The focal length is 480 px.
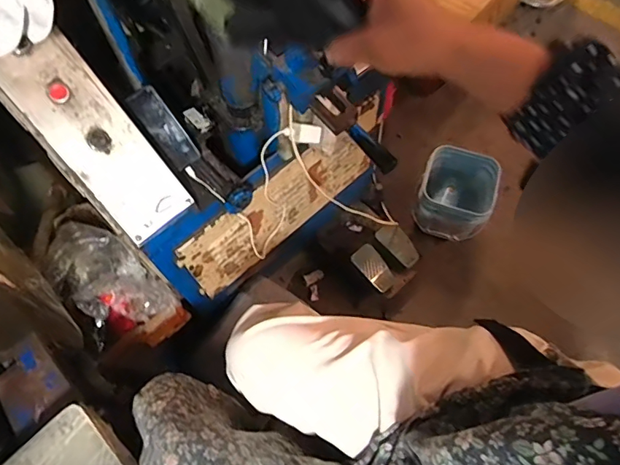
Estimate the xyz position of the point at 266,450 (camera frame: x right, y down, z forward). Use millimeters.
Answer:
(-52, 262, 570)

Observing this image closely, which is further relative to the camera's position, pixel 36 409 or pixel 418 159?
pixel 418 159

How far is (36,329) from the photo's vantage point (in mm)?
729

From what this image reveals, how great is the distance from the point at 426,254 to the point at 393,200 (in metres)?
0.219

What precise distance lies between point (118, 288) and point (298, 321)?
504 millimetres

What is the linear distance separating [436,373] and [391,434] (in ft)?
0.281

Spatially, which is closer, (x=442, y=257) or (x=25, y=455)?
(x=25, y=455)

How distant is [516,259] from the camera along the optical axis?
1.350 meters

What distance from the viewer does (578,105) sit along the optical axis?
37.2cm

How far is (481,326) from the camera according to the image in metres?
0.622

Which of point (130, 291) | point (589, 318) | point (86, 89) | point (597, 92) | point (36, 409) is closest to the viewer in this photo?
point (597, 92)

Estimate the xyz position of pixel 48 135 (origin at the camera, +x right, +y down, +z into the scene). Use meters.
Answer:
(-0.414, -0.153, 0.754)

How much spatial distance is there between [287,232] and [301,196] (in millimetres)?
129

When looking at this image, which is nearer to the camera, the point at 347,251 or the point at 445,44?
the point at 445,44

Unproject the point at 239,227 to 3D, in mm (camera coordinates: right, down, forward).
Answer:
(-148, -11, 999)

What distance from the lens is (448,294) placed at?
1.459m

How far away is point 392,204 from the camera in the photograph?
1542 mm

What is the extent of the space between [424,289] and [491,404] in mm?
959

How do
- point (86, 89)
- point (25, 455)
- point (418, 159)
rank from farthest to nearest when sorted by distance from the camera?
point (418, 159), point (86, 89), point (25, 455)

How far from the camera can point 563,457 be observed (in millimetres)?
290

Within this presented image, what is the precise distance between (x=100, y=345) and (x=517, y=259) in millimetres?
1093

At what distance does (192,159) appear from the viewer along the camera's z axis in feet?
2.987

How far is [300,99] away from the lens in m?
0.676
